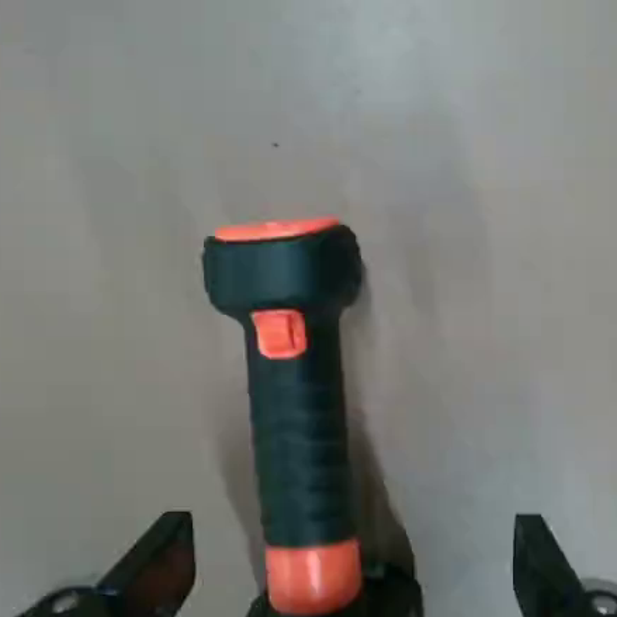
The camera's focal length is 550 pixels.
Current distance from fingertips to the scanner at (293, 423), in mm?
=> 37 mm
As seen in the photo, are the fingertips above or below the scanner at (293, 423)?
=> below
